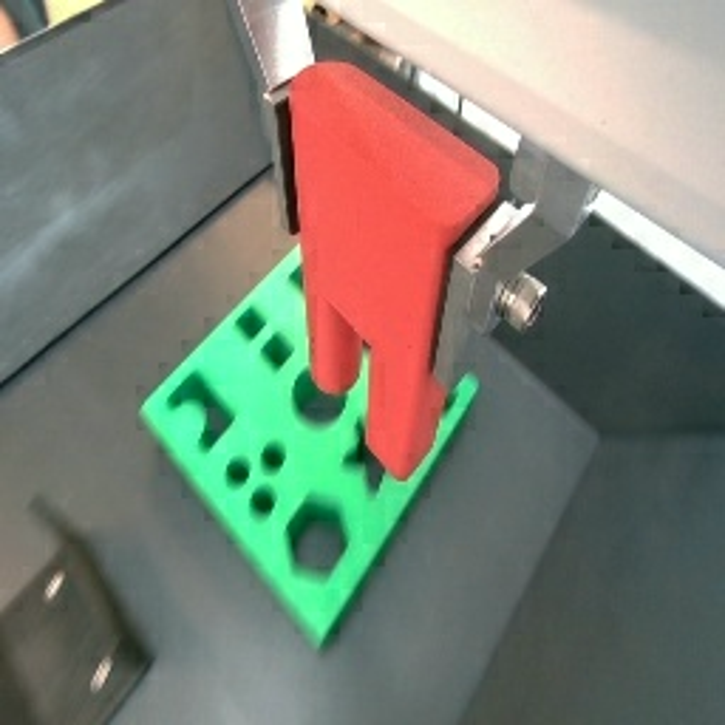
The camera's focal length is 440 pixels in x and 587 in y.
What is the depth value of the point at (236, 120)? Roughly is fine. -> 60 cm
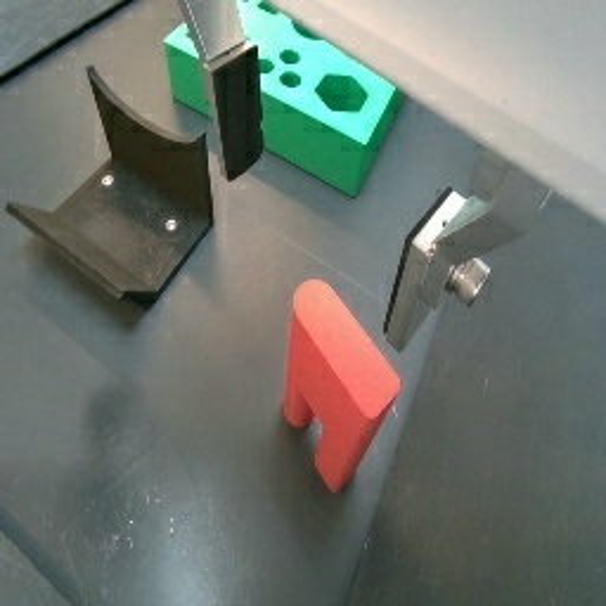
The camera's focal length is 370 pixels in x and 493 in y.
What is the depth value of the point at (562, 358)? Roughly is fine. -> 22 cm
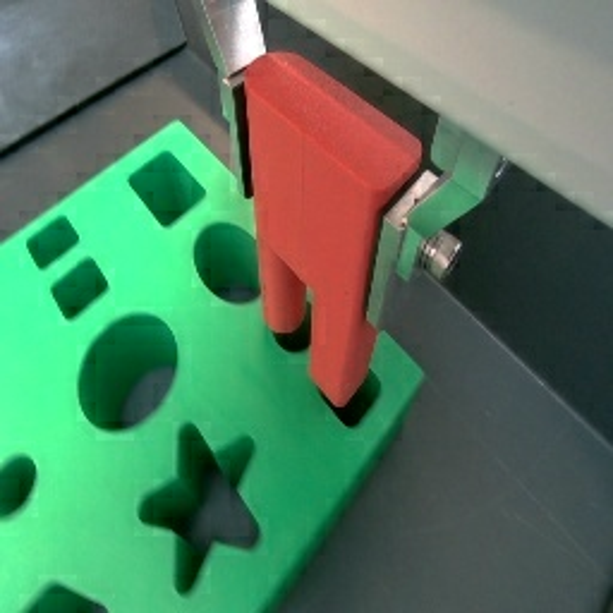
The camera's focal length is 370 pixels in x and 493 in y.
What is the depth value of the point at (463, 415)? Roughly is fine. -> 24 cm
